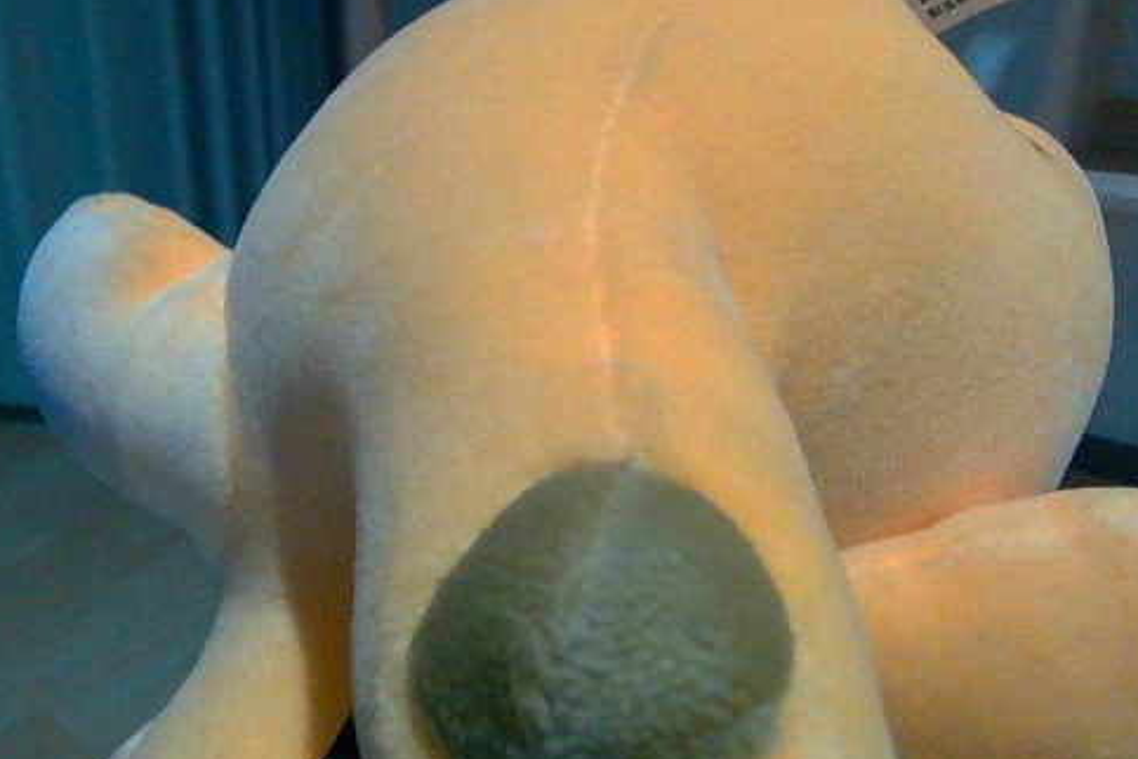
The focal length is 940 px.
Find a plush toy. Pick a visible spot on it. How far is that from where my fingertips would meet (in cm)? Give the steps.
Where the fingertips would meet: pixel (542, 560), depth ~ 10.0 cm
Plush toy: pixel (653, 328), depth ~ 7.2 cm
Ahead = object depth - fingertip depth = 7.2 - 10.0 = -2.8 cm
Right of the fingertips ~ 0.6 cm
Down from the fingertips ~ -2.4 cm
Total distance = sqrt(ahead**2 + right**2 + down**2) = sqrt((-2.8)**2 + 0.6**2 + (-2.4)**2) = 3.7 cm
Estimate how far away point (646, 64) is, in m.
0.105
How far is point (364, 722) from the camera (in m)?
0.068
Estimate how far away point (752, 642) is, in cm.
6.1
